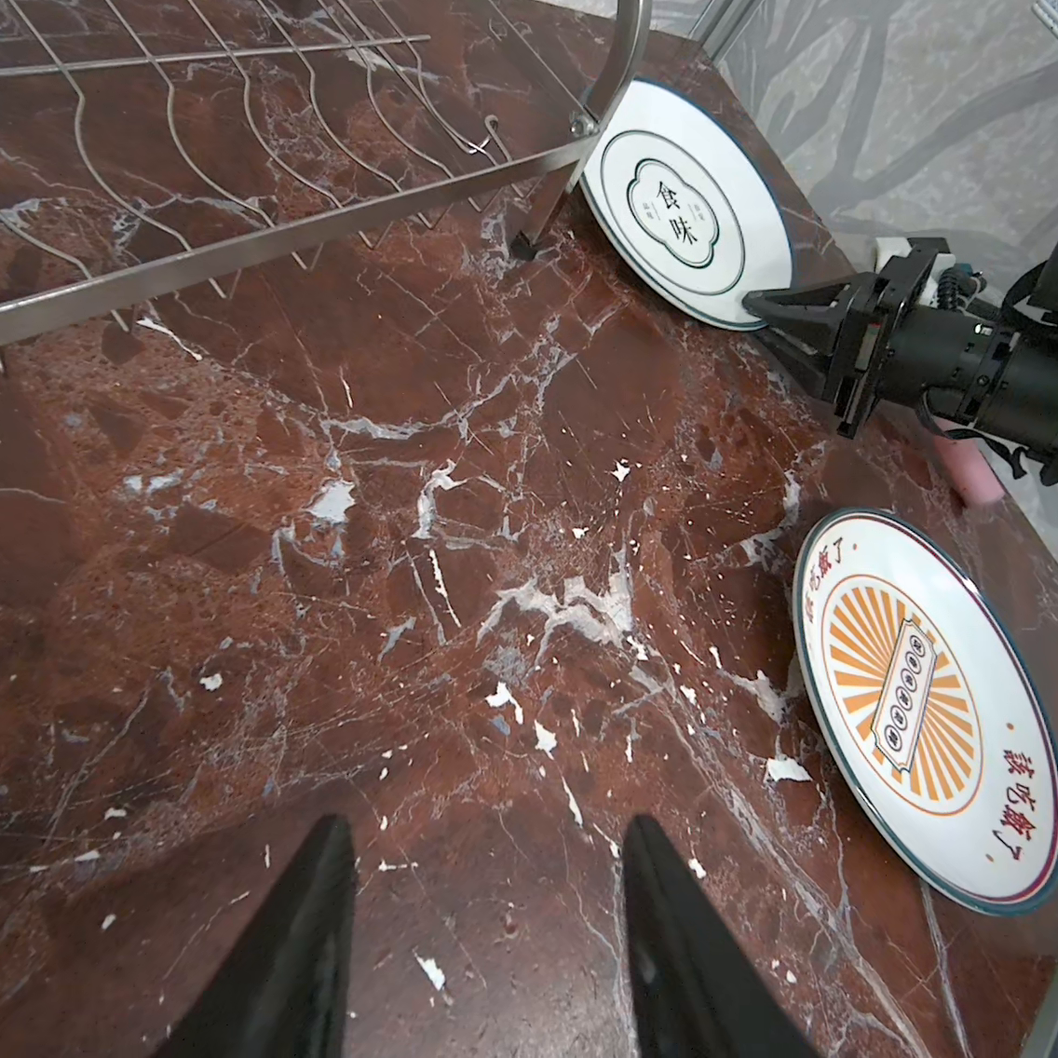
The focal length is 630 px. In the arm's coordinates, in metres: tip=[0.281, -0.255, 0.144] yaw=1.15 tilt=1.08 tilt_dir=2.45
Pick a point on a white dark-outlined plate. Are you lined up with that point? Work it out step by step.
White dark-outlined plate: pixel (932, 722)
Going straight down, the gripper lands at: (305, 888)
Gap right in the image: about 0.337 m
Gap up in the image: about 0.075 m
Image right, in the arm's axes = (cos(yaw), sin(yaw)) = (cos(1.15), sin(1.15)) = (0.408, 0.913)
Image up, in the arm's axes = (-sin(yaw), cos(yaw)) = (-0.913, 0.408)
Move = gap right * image right + gap up * image up = 0.337 * (0.408, 0.913) + 0.075 * (-0.913, 0.408) = (0.069, 0.338) m
Target = tip + move = (0.281, -0.255) + (0.069, 0.338) = (0.350, 0.083) m
Length of the move = sqrt(0.069^2 + 0.338^2) = 0.345 m
Lined up (within 0.02 m)? 0.345 >= 0.02, so no
